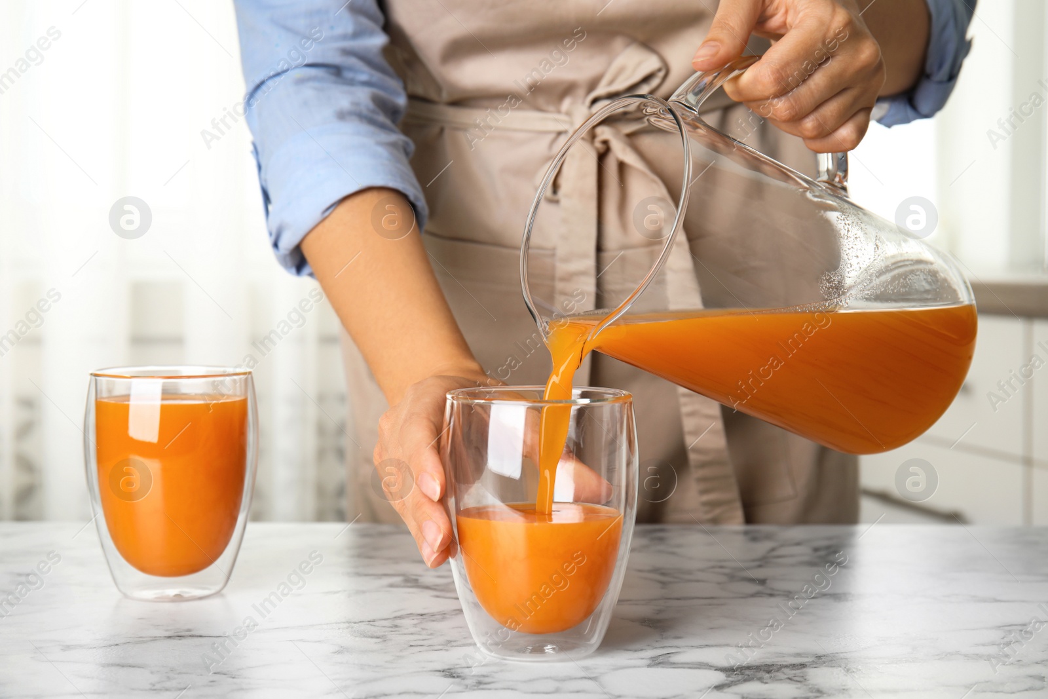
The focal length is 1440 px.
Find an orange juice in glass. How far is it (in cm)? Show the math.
Pixel: (170, 473)
Opposite edges: (170, 599), (172, 367)
Size in pixels = √((172 - 170)² + (599 - 367)²) = 232 px
Actual size ≈ 11.9 cm
Distance = focal length · actual size / size in pixels = 1440 · 11.9 / 232 = 73.9 cm
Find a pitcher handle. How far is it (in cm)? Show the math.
Pixel: (724, 75)
Opposite edges: (695, 75), (846, 177)
Size in pixels = √((846 - 695)² + (177 - 75)²) = 182 px
Actual size ≈ 9.0 cm
Distance = focal length · actual size / size in pixels = 1440 · 9.0 / 182 = 71.2 cm
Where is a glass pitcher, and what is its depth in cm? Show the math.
Pixel: (744, 277)
Opposite edges: (543, 179), (958, 384)
Size in pixels = √((958 - 543)² + (384 - 179)²) = 463 px
Actual size ≈ 22.2 cm
Distance = focal length · actual size / size in pixels = 1440 · 22.2 / 463 = 69.0 cm
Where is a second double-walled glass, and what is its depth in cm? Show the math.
Pixel: (532, 546)
Opposite edges: (538, 387), (540, 660)
Size in pixels = √((540 - 538)² + (660 - 387)²) = 273 px
Actual size ≈ 12.2 cm
Distance = focal length · actual size / size in pixels = 1440 · 12.2 / 273 = 64.4 cm
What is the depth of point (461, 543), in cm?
65.9
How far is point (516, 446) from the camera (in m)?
0.64
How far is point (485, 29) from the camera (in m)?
0.95
